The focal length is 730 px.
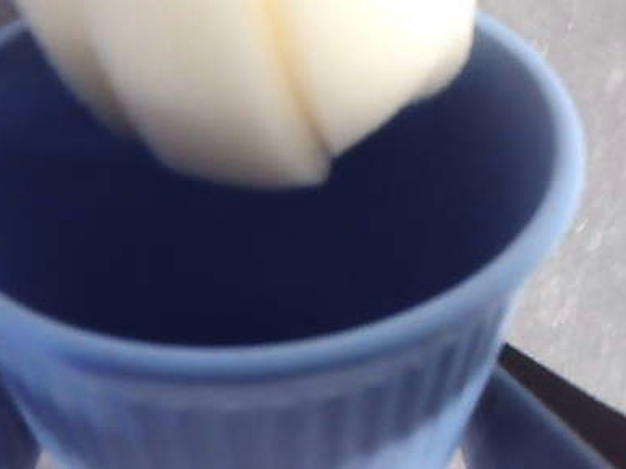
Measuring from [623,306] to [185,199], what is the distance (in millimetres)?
476

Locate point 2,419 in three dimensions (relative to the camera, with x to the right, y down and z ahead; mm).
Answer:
(-40, 24, 92)

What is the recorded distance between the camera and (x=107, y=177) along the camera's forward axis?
120mm

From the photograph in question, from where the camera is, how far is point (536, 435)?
0.090m

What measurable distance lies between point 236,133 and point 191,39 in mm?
15

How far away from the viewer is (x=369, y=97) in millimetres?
98

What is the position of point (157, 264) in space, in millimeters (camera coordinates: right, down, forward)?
(-30, 6, 139)

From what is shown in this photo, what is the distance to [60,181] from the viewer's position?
0.368ft

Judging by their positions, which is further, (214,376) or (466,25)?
(466,25)

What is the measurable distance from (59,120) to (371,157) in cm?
5.2

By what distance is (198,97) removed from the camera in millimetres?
91

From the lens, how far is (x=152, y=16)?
0.084 m

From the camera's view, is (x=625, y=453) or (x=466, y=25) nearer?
(x=625, y=453)

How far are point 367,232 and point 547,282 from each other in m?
0.313

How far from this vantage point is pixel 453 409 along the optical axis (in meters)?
0.089

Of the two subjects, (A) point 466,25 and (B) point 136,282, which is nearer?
(A) point 466,25

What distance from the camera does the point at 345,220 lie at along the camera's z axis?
13.8cm

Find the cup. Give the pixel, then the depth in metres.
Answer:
(256, 293), 0.153 metres
